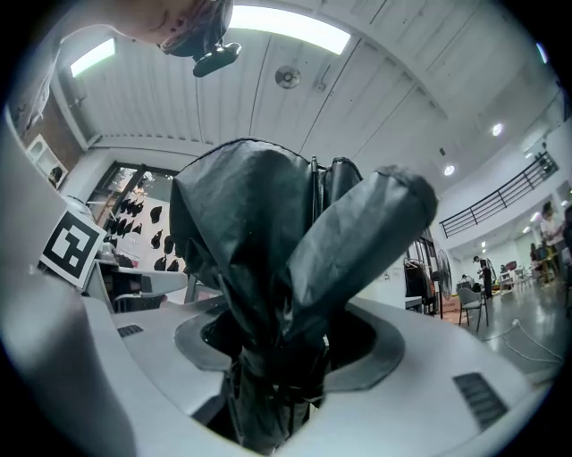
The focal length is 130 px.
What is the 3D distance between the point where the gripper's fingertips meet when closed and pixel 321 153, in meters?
2.100

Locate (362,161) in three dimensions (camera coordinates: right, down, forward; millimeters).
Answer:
(1137, -1013, 1788)

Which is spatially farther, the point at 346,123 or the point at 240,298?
the point at 346,123

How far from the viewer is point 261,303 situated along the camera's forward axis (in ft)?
0.244

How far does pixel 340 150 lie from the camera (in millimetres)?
1710

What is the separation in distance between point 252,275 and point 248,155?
0.072 m

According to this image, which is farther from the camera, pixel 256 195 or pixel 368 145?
pixel 368 145

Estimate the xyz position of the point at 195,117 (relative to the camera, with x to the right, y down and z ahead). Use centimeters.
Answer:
(-127.4, -151.4, 132.3)

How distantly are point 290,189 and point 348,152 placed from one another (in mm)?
2128

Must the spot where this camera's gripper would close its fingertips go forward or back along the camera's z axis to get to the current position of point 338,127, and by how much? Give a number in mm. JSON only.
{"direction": "forward", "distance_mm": 1300}

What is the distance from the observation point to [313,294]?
0.201 feet

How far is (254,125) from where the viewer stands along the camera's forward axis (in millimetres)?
1496

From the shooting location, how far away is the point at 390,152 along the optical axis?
1.536m

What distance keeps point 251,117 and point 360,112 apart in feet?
4.351

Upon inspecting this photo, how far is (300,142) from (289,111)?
461mm

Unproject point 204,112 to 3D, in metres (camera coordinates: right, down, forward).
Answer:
(-1.099, -1.516, 1.273)

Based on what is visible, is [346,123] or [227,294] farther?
[346,123]

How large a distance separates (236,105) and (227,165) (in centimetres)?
194.2

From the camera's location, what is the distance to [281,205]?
0.083 metres

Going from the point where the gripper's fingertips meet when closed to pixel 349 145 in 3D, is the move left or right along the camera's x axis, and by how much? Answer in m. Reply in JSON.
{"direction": "right", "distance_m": 0.853}

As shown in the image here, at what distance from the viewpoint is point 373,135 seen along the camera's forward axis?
139.2 cm

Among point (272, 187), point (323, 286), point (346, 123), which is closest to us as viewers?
point (323, 286)

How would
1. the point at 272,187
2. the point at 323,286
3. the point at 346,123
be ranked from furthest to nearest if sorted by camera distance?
the point at 346,123
the point at 272,187
the point at 323,286

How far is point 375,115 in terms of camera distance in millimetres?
1158

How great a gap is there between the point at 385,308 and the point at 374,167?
242.7 centimetres

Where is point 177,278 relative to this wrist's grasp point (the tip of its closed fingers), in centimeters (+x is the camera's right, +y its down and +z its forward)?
(-15.9, 2.5, 5.5)

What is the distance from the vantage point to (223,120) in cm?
142.3
